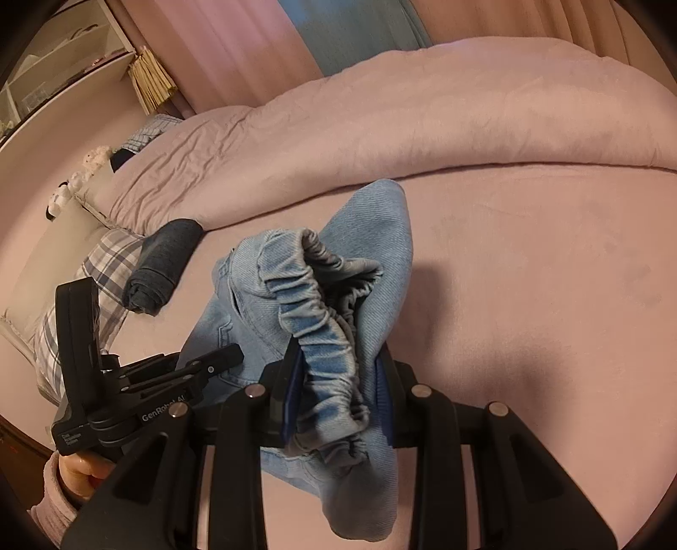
Q1. What is the distance between the camera and pixel (353, 366), in mm? Tell me briefly.
A1. Roughly 97 mm from the viewpoint.

Q2. Which is the more distant of pixel (513, 353) and pixel (288, 164)? Answer in a sentence.
A2. The more distant is pixel (288, 164).

Q3. Ranking pixel (492, 90) and pixel (370, 404) by distance from the camera, which comes out farther? Answer in a sentence.
A3. The more distant is pixel (492, 90).

Q4. In three-dimensional space, how far apart are pixel (136, 230) and pixel (513, 353), in mm? Answer in a sentence.
A4. I get 881 mm.

Q5. Give me the depth of pixel (433, 435). Give it in mm. Tell me briefly.
A5. Looks like 56 mm.

Q6. I want to know how far pixel (136, 230) is from the camera. Give it in mm. Tell me briefly.
A6. 600 mm.

Q7. Pixel (353, 366) is how far from pixel (370, 404), in mm? Tell me briefly.
A7. Somewhere around 21 mm.

